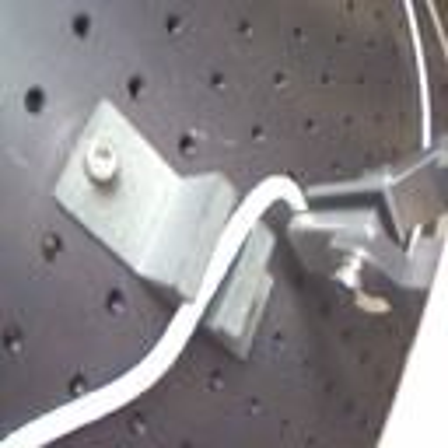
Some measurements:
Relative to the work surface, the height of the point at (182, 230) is 2.0cm.
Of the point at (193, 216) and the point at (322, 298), the point at (322, 298) is lower.
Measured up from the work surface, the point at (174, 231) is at 1.6cm.
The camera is 11.5cm above the work surface.
